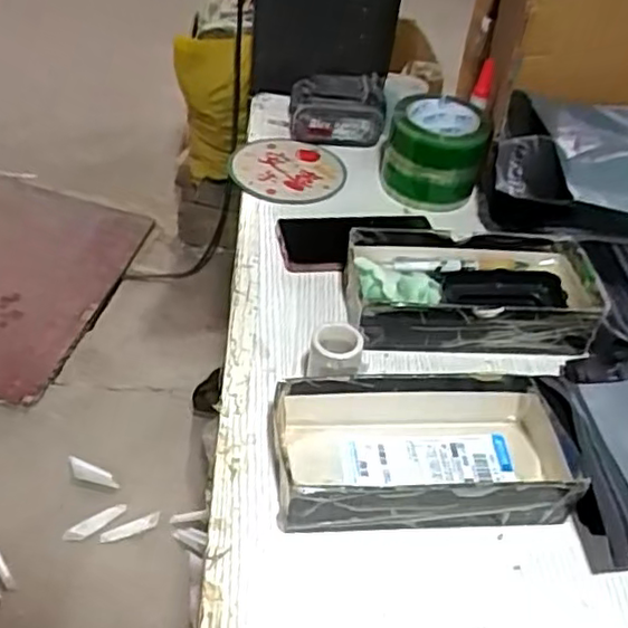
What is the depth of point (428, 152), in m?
0.793
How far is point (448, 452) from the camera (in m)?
0.525
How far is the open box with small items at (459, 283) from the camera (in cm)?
69.0
